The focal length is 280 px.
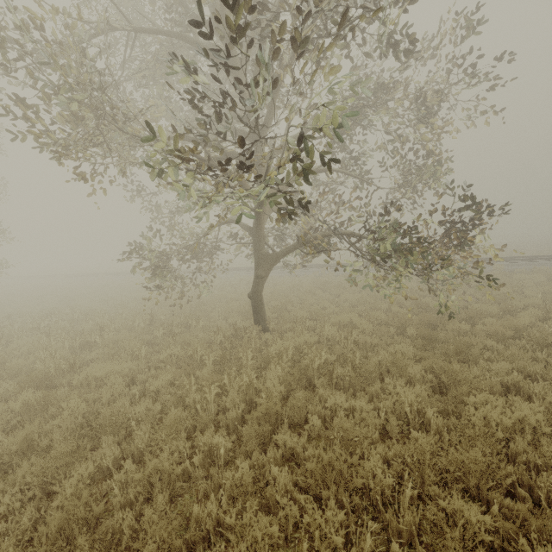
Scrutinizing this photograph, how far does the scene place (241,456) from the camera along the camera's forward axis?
3.94 meters

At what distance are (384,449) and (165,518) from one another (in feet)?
9.48

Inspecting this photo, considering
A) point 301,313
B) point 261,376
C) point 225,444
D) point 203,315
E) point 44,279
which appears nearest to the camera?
point 225,444

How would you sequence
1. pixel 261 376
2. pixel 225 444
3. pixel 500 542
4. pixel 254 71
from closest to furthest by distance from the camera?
1. pixel 500 542
2. pixel 225 444
3. pixel 261 376
4. pixel 254 71

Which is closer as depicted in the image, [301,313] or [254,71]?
[254,71]

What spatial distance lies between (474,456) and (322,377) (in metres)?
2.89

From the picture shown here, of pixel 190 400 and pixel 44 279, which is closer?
pixel 190 400

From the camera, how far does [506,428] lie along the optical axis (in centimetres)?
441

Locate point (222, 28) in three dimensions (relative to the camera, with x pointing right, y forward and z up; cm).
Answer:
(-141, 734, 657)

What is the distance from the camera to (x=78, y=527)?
3.07 metres

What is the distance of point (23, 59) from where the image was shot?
529 cm

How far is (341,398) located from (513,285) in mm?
12540

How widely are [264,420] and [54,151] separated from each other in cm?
630

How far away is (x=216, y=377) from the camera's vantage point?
637 centimetres

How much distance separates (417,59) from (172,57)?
6.32 metres

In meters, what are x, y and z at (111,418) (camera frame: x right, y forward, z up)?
(-2.88, 4.84, -2.50)

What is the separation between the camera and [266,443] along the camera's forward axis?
179 inches

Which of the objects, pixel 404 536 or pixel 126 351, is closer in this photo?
pixel 404 536

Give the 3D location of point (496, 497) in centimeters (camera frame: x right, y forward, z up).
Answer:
(257, 322, -258)

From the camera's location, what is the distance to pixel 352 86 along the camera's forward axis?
2.79 meters

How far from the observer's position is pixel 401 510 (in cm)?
310

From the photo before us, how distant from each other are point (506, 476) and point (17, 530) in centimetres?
605

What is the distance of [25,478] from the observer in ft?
12.8
